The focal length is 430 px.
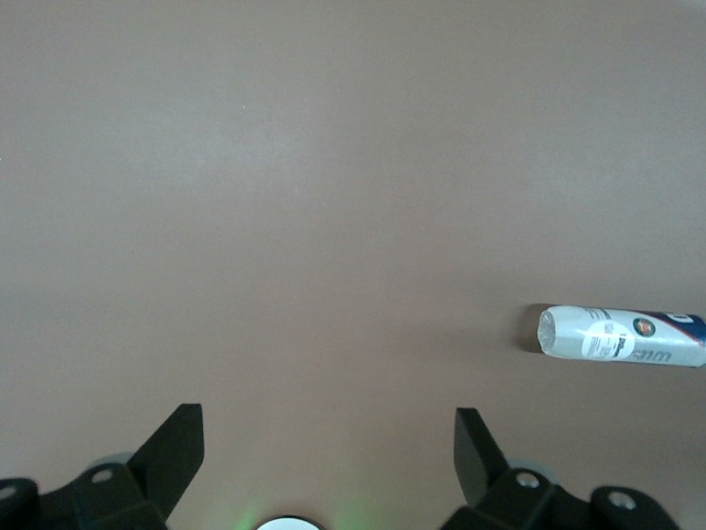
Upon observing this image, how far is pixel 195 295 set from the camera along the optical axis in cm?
64.8

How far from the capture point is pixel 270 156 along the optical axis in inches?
24.30

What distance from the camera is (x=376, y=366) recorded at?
656 mm

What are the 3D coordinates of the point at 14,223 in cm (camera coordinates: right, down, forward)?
(-51.5, -7.0, 63.9)

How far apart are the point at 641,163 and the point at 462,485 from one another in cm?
63.5

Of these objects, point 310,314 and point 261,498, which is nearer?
point 310,314

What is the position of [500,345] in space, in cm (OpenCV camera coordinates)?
(21.8, 11.4, 64.8)

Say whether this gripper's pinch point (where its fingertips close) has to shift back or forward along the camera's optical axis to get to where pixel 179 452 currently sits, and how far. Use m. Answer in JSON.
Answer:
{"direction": "back", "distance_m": 0.033}

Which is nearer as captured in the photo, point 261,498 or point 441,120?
point 441,120

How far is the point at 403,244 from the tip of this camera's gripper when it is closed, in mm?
483

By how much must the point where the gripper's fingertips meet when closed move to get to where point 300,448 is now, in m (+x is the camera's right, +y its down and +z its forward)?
(-0.079, 0.223, 0.515)

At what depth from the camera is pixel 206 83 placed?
0.605 m

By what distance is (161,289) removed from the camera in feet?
2.128

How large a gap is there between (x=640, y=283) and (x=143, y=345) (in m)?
0.760

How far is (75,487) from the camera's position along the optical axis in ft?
0.324

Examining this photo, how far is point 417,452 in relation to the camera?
674 mm

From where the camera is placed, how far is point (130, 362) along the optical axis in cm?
66.6

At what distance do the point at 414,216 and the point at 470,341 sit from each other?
20.7 centimetres

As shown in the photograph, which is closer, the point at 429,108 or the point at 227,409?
the point at 429,108

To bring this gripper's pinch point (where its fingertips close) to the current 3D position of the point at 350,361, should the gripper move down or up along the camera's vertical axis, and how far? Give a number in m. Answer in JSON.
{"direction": "down", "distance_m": 0.078}

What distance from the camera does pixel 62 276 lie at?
0.650 m

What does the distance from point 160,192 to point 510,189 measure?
0.511 m

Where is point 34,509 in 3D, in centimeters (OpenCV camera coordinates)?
(-7.5, 5.6, 9.9)

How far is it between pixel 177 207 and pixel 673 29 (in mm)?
737

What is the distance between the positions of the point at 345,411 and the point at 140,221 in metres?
0.425
